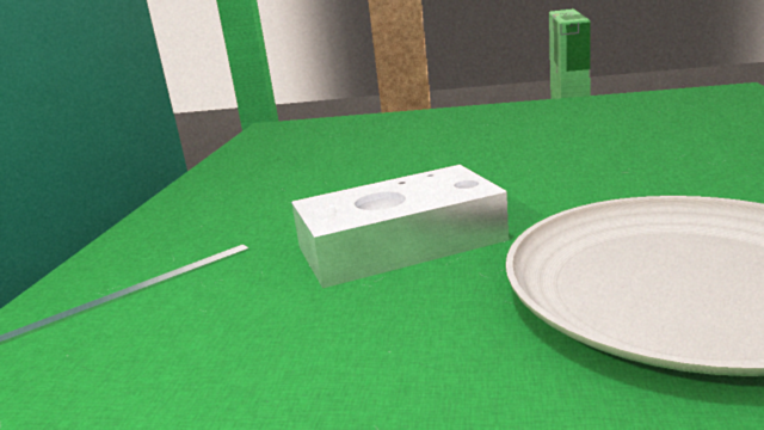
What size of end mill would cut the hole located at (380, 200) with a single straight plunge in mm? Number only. 48
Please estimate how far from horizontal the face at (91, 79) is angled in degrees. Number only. 90
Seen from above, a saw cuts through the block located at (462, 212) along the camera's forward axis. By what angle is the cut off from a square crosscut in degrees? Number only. 19
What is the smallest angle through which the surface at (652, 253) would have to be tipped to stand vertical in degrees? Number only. 90
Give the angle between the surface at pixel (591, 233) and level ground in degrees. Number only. 21
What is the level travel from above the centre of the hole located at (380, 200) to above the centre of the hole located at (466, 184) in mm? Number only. 83
